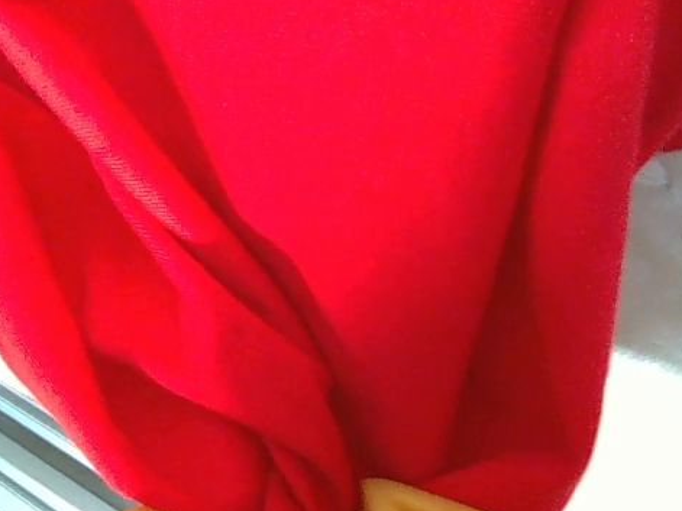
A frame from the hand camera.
At what distance from the camera does point (28,445) appear? Tell me briefly.
Answer: Point (28,445) sits about 23.8 cm away.
I need the actual distance from point (420,268) to point (432,264), not the on-screen one. Tell me briefly.
Answer: The distance is about 0.2 cm.
Find the distance between point (135,29) and the camera. Tell me briefly.
Answer: That's 9.4 cm.
Could you check which is nearer to the camera, point (420,268) or point (68,478)? Tell me briefly.
Answer: Point (420,268) is nearer.
Find the distance between point (135,29) and point (477,212). Tell me briefly.
Answer: Straight line: 6.3 cm.
What's the distance from my viewpoint to point (432,264)? Tell me briefly.
Answer: 8.7 cm or so.
